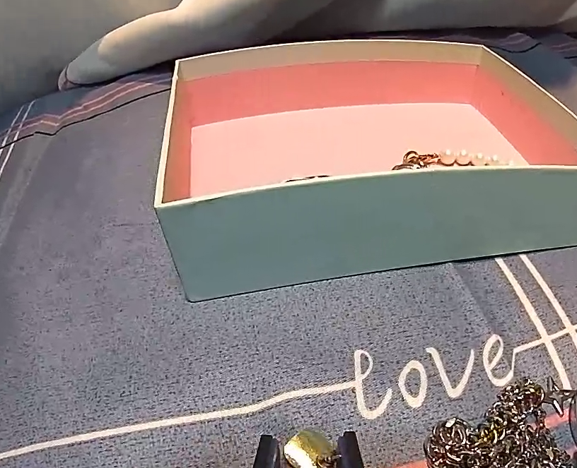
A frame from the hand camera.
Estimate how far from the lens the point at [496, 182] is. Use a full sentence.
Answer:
The distance from the camera to the point at [496, 182] is 5.8 in.
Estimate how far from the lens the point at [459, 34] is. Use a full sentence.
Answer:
The distance from the camera to the point at [459, 34] is 14.5 in.
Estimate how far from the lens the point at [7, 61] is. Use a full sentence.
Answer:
The distance from the camera to the point at [7, 61] is 13.3 in.
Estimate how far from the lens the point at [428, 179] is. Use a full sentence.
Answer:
The distance from the camera to the point at [428, 179] is 5.6 in.
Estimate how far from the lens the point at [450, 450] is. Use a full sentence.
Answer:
The distance from the camera to the point at [450, 450] is 4.4 in.
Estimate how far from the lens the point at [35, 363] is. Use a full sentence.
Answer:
The distance from the camera to the point at [35, 363] is 5.9 in.
